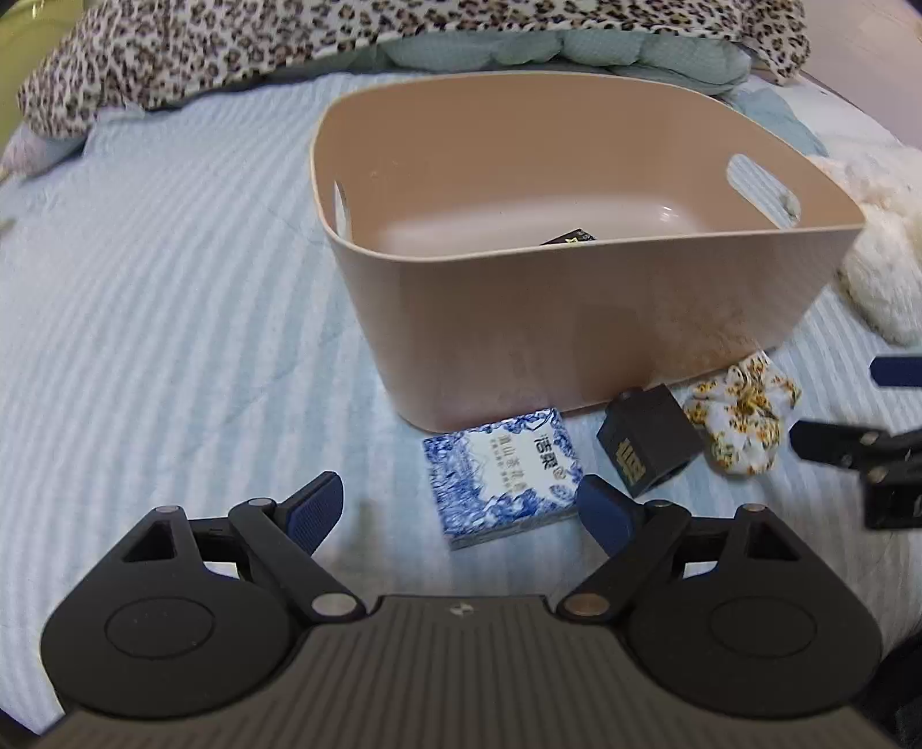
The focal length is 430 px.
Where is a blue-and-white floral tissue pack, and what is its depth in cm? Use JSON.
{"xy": [504, 477], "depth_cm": 17.2}
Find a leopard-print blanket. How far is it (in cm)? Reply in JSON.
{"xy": [196, 53], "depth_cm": 44.1}
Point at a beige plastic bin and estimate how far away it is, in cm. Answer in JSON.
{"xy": [443, 183], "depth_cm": 28.7}
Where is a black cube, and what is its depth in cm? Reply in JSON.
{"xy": [648, 438], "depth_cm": 17.5}
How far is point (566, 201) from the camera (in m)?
0.318
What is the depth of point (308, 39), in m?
0.471
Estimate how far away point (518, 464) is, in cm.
17.5
